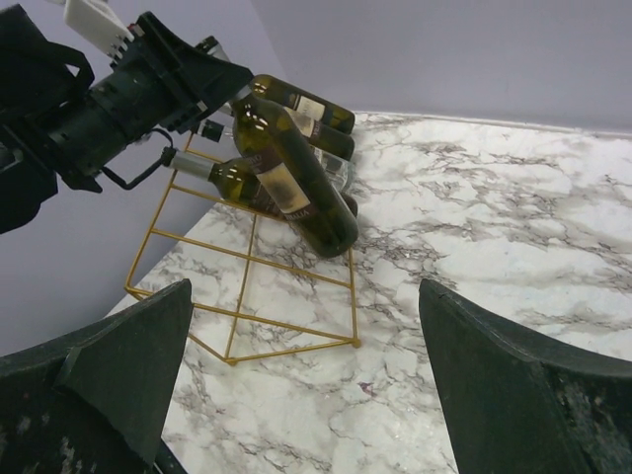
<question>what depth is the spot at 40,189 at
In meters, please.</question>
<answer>0.315 m or so.</answer>
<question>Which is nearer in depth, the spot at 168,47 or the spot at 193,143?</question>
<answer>Going with the spot at 168,47.</answer>
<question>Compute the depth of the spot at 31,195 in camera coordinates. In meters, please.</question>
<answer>I'd say 0.312 m.</answer>
